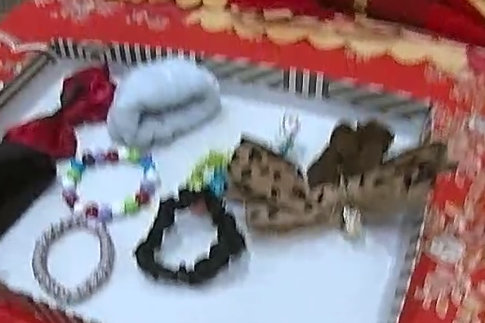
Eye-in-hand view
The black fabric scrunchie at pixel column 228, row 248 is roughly 6.2 centimetres across.
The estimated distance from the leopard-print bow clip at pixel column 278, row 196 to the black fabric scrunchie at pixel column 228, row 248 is 4.3 centimetres.
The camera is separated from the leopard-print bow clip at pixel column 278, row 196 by 29.2 centimetres.
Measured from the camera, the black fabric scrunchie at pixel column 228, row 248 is 28.3 centimetres away.
